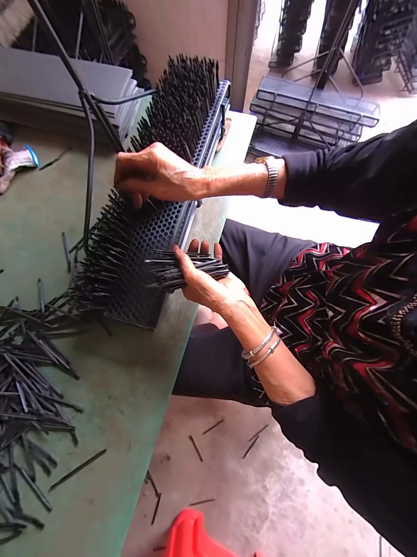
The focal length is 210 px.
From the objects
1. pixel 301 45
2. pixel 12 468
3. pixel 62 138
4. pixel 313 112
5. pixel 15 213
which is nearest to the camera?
pixel 12 468

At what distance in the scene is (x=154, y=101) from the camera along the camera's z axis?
44.8 centimetres

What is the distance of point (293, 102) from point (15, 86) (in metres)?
1.21

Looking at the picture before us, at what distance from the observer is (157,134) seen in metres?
0.42

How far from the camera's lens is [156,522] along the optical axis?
2.629 ft

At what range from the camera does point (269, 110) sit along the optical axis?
1.21m

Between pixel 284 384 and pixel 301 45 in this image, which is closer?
pixel 284 384

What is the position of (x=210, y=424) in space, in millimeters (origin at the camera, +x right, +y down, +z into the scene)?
(10, 613, 896)

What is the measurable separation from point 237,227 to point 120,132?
39.3cm

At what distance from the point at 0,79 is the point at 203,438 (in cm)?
134.2

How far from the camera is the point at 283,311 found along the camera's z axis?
0.39 metres

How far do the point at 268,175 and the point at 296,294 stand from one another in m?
0.21

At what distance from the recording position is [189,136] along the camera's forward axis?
42.1 centimetres

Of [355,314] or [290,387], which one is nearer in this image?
[355,314]

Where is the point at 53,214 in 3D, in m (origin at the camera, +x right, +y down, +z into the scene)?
(-0.379, -0.157, 0.523)

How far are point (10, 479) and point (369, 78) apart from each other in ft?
8.26

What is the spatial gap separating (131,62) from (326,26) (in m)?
1.38

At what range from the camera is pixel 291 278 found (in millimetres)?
444

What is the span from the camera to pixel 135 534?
79.5 cm

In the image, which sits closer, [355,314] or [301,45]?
[355,314]

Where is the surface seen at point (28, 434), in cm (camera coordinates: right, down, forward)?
(-32.5, 28.1, 38.6)

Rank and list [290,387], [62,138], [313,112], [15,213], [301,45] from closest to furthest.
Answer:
[290,387] → [15,213] → [62,138] → [313,112] → [301,45]

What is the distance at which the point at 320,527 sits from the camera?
0.80 meters
